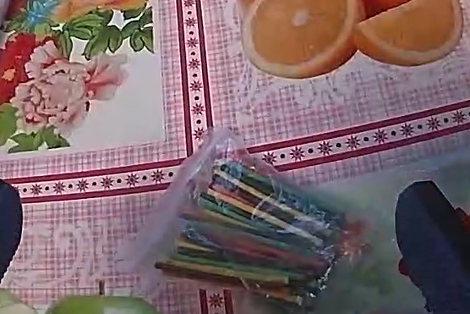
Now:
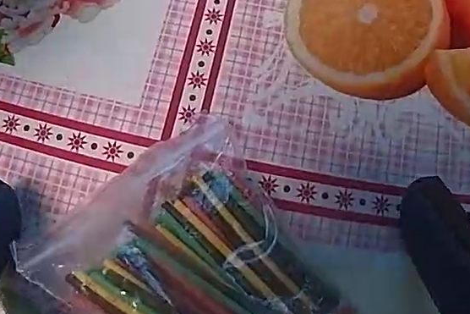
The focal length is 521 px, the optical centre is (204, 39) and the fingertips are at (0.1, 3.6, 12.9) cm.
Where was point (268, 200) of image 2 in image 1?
[272, 168]
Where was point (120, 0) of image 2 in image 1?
[128, 76]
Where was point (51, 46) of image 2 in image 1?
[91, 123]
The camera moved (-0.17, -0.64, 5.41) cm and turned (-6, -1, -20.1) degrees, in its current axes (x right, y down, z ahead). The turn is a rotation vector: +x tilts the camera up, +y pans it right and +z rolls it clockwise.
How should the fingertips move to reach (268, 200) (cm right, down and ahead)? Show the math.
Same point in image 1: (272, 168)
Lens distortion: small
Corrected for the turn = (272, 168) rotated by (6, 1, 20.1) degrees = (241, 129)
Disparity in y = 129 - 200 = -71 px
Pixels from centre = 129 - 39 = 90 px
Depth = (focal length * move down - pixels from centre * move ahead) / disparity = (521 * (-0.64) - 90 * 5.41) / (-71) = (-333.44 - 486.9) / (-71) = -820.34 / (-71) = 11.6 cm
Right of the camera ≈ 1.5 cm
Down from the camera ≈ 3.7 cm
Offset = (right, down, depth) - fingertips = (1.5, 3.7, 11.6) - (0.1, 3.6, 12.9) = (1.4, 0.1, -1.3) cm
Between the fingers? yes
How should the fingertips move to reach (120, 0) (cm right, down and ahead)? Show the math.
Same point in image 1: (128, 76)
Lens distortion: small
Corrected for the turn = (128, 76) rotated by (6, 1, 20.1) degrees = (138, -4)
Disparity in x = 138 - 120 = 18 px
Pixels from centre = 138 - 204 = -66 px
Depth = (focal length * move right - pixels from centre * move ahead) / disparity = (521 * (-0.17) - (-66) * 5.41) / 18 = (-88.57 - (-357.06)) / 18 = 268.49 / 18 = 14.9 cm
Right of the camera = (x - centre x) * depth / focal length = (120 - 204) * 14.9 / 521 = -2.4 cm
Down from the camera = (y - centre y) * depth / focal length = (0 - 39) * 14.9 / 521 = -1.1 cm
Offset = (right, down, depth) - fingertips = (-2.4, -1.1, 14.9) - (0.1, 3.6, 12.9) = (-2.5, -4.7, 2.0) cm
Between the fingers? no
